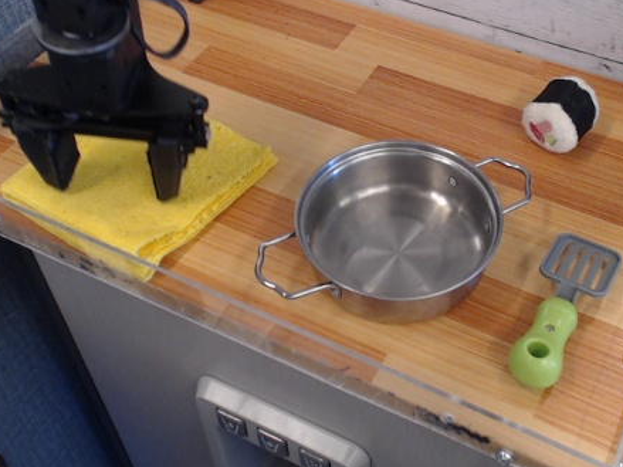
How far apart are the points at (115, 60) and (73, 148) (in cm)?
9.8
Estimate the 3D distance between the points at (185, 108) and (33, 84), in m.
0.073
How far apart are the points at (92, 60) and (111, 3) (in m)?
0.028
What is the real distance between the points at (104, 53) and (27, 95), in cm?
6.1
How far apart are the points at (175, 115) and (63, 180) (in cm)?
8.8
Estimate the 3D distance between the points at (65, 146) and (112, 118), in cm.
4.4
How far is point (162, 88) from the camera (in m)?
0.414
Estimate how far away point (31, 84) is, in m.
0.408
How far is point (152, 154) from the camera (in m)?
0.420
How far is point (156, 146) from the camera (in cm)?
41.5
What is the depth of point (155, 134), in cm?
41.9
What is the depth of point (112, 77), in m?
0.386
